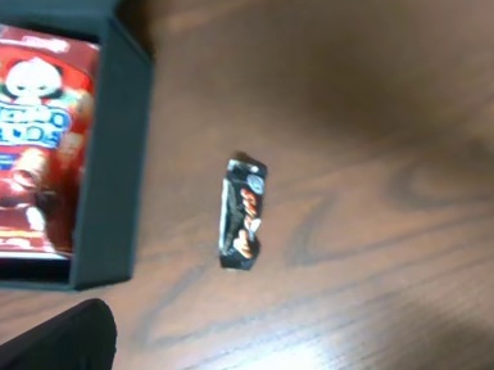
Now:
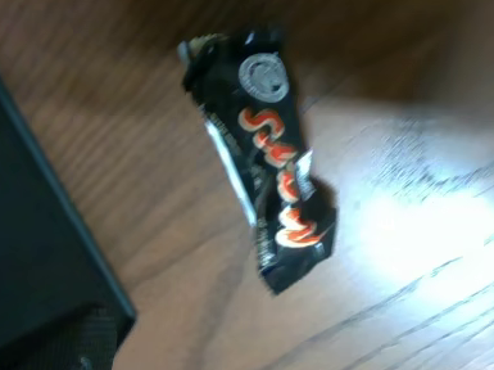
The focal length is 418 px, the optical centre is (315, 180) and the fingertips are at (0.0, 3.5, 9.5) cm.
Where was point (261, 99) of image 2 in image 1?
[251, 189]
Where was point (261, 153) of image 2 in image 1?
[243, 206]
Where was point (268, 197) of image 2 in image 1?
[238, 224]
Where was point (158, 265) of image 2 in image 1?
[160, 254]
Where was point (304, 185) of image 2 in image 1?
[251, 235]
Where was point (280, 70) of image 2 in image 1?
[261, 183]
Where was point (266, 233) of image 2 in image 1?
[229, 240]
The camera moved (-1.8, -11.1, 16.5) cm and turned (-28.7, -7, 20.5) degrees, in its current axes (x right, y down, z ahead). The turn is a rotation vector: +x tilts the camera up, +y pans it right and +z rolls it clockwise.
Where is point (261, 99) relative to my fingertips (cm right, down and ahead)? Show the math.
In image 1: (251, 189)
Lens distortion: small
With the camera's turn undone = (251, 189) rotated by (28.7, 7, -20.5) degrees = (266, -15)
Disparity in y = -15 - 99 = -114 px
Pixels from centre = -15 - 180 = -195 px
Depth = (focal length * move down - pixels from centre * move ahead) / disparity = (418 * (-11.1) - (-195) * 16.5) / (-114) = (-4639.8 - (-3217.5)) / (-114) = -1422.3 / (-114) = 12.5 cm
Right of the camera = (x - centre x) * depth / focal length = (261 - 315) * 12.5 / 418 = -1.6 cm
Down from the camera = (y - centre y) * depth / focal length = (99 - 180) * 12.5 / 418 = -2.4 cm
From the fingertips = (right, down, depth) - fingertips = (-1.6, -2.4, 12.5) - (0.0, 3.5, 9.5) = (-1.6, -5.9, 3.0) cm
Between the fingers? no
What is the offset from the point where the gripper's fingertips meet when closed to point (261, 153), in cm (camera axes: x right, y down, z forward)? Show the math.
In image 1: (243, 206)
Lens distortion: small
With the camera's turn undone = (243, 206) rotated by (28.7, 7, -20.5) degrees = (266, 7)
Disparity in y = 7 - 153 = -146 px
Pixels from centre = 7 - 180 = -173 px
Depth = (focal length * move down - pixels from centre * move ahead) / disparity = (418 * (-11.1) - (-173) * 16.5) / (-146) = (-4639.8 - (-2854.5)) / (-146) = -1785.3 / (-146) = 12.2 cm
Right of the camera = (x - centre x) * depth / focal length = (261 - 315) * 12.2 / 418 = -1.6 cm
Down from the camera = (y - centre y) * depth / focal length = (153 - 180) * 12.2 / 418 = -0.8 cm
From the fingertips = (right, down, depth) - fingertips = (-1.6, -0.8, 12.2) - (0.0, 3.5, 9.5) = (-1.6, -4.3, 2.7) cm
Between the fingers? no
